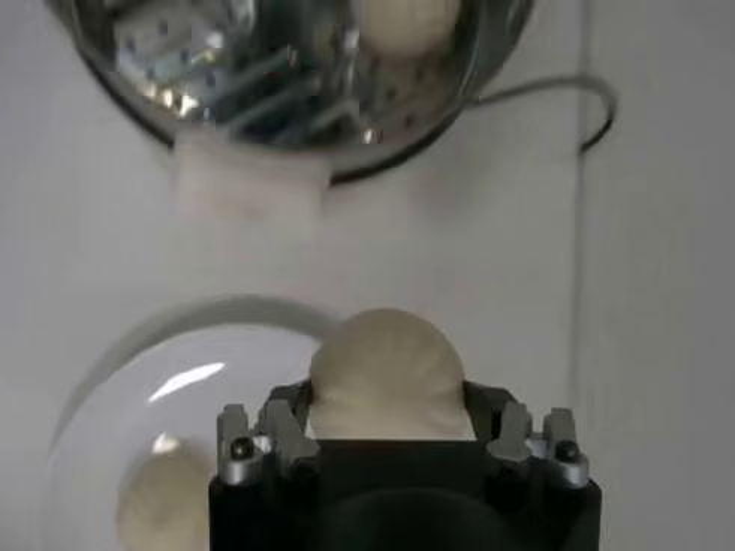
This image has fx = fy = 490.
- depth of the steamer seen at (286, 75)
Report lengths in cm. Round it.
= 37
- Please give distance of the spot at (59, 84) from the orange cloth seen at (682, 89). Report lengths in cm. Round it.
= Not in frame.
